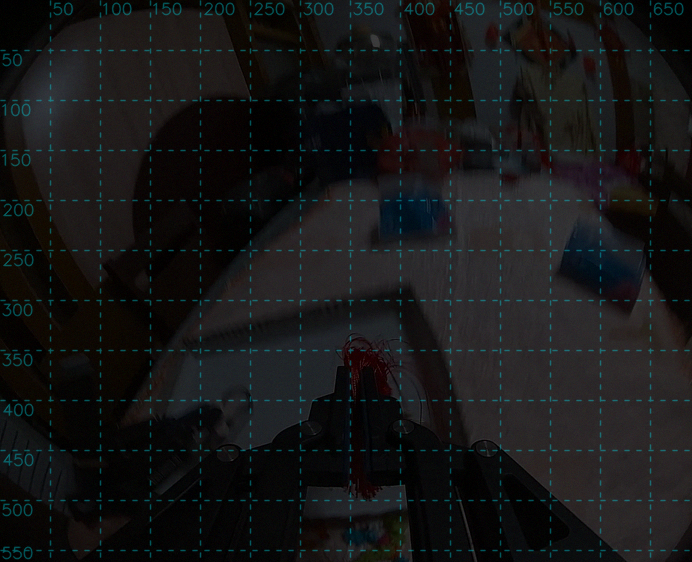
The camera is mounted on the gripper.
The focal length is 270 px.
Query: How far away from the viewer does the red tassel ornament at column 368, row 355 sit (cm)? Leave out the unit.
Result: 13.6
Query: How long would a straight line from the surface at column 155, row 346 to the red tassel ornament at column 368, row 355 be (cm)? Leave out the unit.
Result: 81.4
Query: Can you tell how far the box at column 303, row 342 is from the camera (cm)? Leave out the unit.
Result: 32.2
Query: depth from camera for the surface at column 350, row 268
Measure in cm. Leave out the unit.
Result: 42.0
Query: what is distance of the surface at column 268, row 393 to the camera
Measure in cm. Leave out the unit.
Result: 27.9
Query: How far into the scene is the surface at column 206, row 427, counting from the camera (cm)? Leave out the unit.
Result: 20.5
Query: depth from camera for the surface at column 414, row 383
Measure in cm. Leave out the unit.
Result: 24.4
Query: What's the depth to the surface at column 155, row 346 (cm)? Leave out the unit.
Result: 66.5
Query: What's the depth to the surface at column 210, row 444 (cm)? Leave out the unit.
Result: 22.6
